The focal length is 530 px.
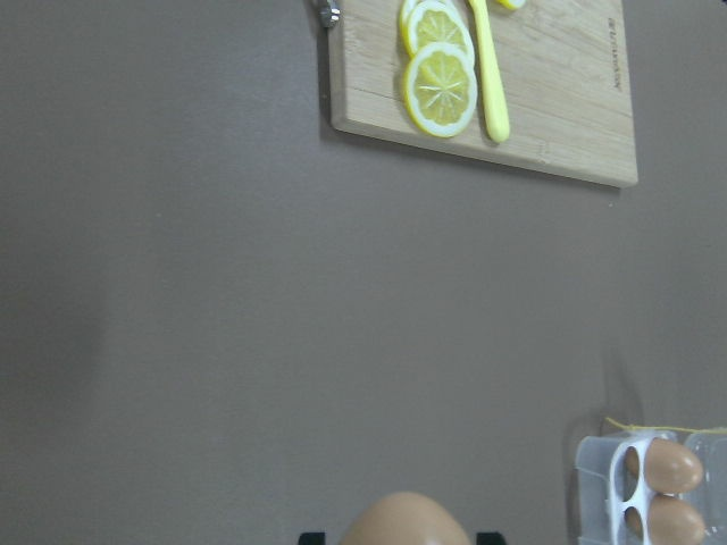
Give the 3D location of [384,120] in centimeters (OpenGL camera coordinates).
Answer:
(1.3, 9.5, -32.5)

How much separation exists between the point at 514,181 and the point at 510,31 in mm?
114

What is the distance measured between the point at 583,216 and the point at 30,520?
17.45 inches

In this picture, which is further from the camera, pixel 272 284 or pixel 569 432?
pixel 569 432

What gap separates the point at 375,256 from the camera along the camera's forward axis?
0.33 meters

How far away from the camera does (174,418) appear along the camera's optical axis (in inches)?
9.77

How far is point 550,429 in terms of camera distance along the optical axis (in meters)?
0.41

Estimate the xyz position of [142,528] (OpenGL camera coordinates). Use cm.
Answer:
(-9.9, -11.3, -23.5)

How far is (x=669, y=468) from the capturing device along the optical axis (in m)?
0.41

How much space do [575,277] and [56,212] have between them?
38.6cm

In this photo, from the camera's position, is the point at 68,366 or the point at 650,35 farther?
the point at 650,35

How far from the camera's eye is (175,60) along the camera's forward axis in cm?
26.6

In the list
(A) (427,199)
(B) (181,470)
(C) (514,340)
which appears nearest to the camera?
(B) (181,470)

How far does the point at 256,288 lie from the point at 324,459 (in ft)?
0.33

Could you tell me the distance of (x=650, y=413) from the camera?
50.1cm

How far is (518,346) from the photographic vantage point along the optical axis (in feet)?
1.31

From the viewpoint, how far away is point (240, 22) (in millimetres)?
289

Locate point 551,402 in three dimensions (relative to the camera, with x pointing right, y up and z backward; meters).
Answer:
(0.147, -0.099, -0.414)

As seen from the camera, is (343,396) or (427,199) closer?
(343,396)

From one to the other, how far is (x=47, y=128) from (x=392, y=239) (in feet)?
0.64

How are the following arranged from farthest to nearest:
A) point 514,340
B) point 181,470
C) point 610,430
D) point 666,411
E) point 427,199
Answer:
point 666,411, point 610,430, point 514,340, point 427,199, point 181,470

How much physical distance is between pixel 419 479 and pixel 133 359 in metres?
0.19

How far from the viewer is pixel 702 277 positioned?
0.60 metres
